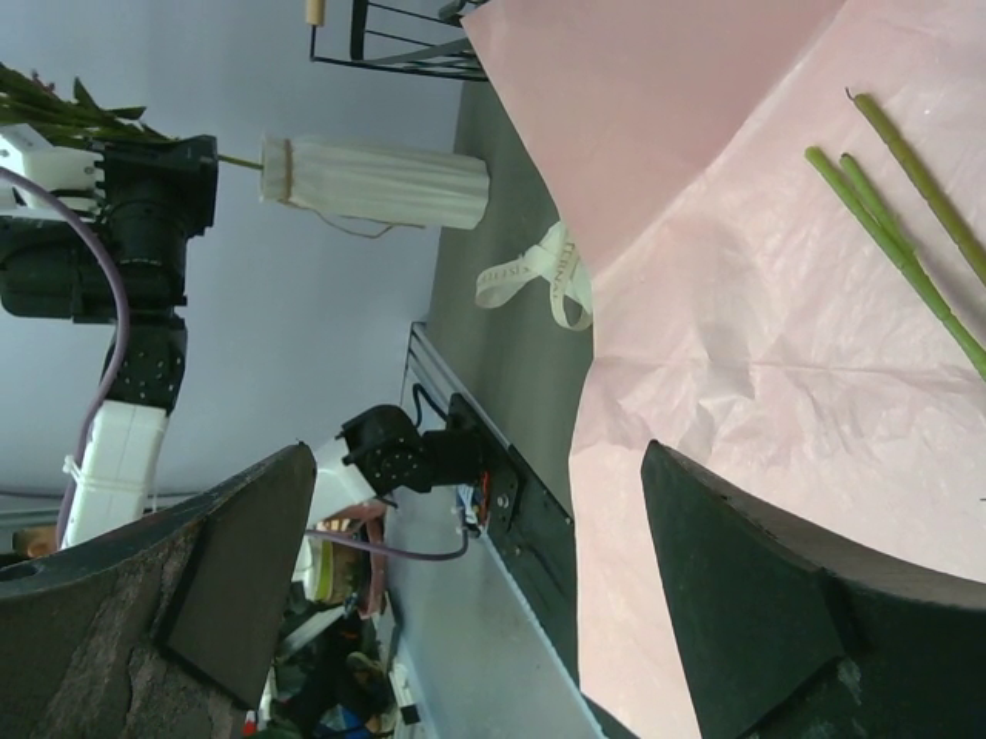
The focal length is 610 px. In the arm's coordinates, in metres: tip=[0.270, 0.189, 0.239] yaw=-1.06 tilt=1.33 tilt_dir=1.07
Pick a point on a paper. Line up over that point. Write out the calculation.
Paper: pixel (764, 345)
Where the gripper would land: (970, 447)
Gap right in the image ≈ -0.099 m
Gap up in the image ≈ 0.054 m
Image right, in the arm's axes = (cos(yaw), sin(yaw)) = (cos(-1.06), sin(-1.06)) = (0.489, -0.872)
Image up, in the arm's axes = (-sin(yaw), cos(yaw)) = (0.872, 0.489)
Move = gap right * image right + gap up * image up = -0.099 * (0.489, -0.872) + 0.054 * (0.872, 0.489) = (-0.001, 0.113) m
Target = tip + move = (0.270, 0.189) + (-0.001, 0.113) = (0.269, 0.302) m
Distance to move = sqrt((-0.001)^2 + 0.113^2) = 0.113 m
Lined up before moving (within 0.02 m)? 0.113 >= 0.02, so no
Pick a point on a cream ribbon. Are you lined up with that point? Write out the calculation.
Cream ribbon: pixel (563, 277)
Where the gripper would land: (970, 447)
Gap right in the image ≈ -0.268 m
Gap up in the image ≈ 0.128 m
Image right, in the arm's axes = (cos(yaw), sin(yaw)) = (cos(-1.06), sin(-1.06)) = (0.489, -0.872)
Image up, in the arm's axes = (-sin(yaw), cos(yaw)) = (0.872, 0.489)
Move = gap right * image right + gap up * image up = -0.268 * (0.489, -0.872) + 0.128 * (0.872, 0.489) = (-0.019, 0.296) m
Target = tip + move = (0.270, 0.189) + (-0.019, 0.296) = (0.251, 0.485) m
Distance to move = sqrt((-0.019)^2 + 0.296^2) = 0.297 m
Lined up (within 0.02 m)? 0.297 >= 0.02, so no
